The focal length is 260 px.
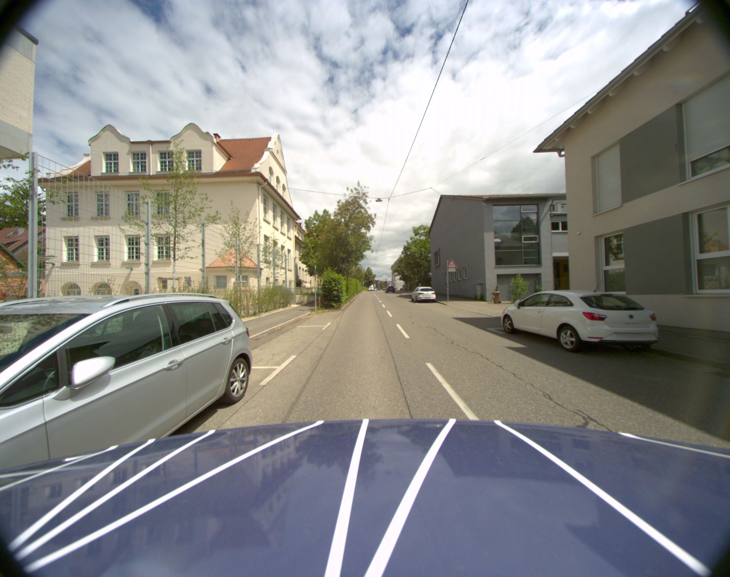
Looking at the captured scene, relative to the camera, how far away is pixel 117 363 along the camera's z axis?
2.61 metres

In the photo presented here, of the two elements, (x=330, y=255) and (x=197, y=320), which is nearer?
(x=197, y=320)

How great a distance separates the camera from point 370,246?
25.3 m

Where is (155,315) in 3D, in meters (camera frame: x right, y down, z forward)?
(-2.42, 0.28, 2.94)

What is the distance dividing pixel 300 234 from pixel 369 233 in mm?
30251

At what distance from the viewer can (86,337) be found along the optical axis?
1984mm

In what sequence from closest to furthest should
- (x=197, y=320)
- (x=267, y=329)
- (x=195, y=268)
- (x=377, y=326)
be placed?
(x=197, y=320)
(x=267, y=329)
(x=377, y=326)
(x=195, y=268)

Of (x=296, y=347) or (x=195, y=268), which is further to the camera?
(x=195, y=268)

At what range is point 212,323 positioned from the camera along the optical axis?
3.55 m

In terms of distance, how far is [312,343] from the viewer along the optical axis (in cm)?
842

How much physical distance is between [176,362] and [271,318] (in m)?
12.0

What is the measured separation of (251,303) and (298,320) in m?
2.62

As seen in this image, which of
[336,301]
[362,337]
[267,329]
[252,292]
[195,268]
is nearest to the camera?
[362,337]

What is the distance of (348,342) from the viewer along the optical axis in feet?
27.0

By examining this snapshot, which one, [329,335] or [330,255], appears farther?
[330,255]

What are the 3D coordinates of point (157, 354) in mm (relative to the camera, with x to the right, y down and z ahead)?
(-2025, 614, 2485)

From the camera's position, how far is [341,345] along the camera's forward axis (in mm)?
7902

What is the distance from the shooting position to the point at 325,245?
21.8 metres

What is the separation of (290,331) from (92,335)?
8890 millimetres

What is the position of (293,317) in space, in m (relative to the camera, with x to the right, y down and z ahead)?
(-4.19, 1.48, 14.62)

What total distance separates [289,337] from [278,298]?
796cm

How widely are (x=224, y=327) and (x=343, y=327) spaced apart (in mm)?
7793

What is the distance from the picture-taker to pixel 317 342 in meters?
8.54
